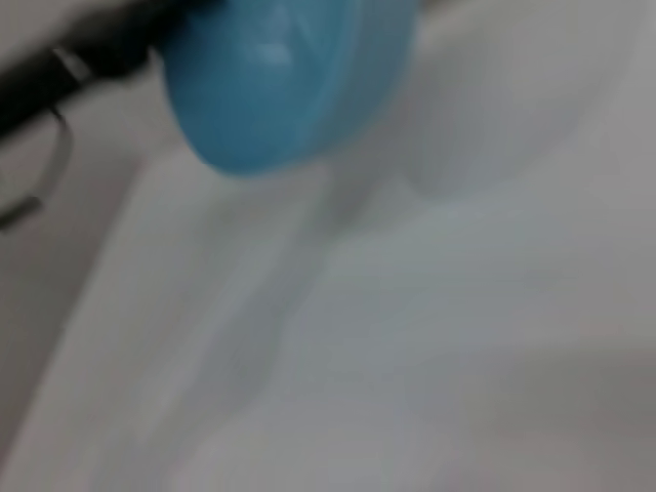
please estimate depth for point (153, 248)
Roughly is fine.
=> 27 inches.
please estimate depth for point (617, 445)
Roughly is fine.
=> 8 inches.
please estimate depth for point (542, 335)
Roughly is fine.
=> 10 inches.
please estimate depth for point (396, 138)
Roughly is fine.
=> 16 inches.
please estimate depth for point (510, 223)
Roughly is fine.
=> 12 inches.
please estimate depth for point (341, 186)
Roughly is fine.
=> 17 inches.
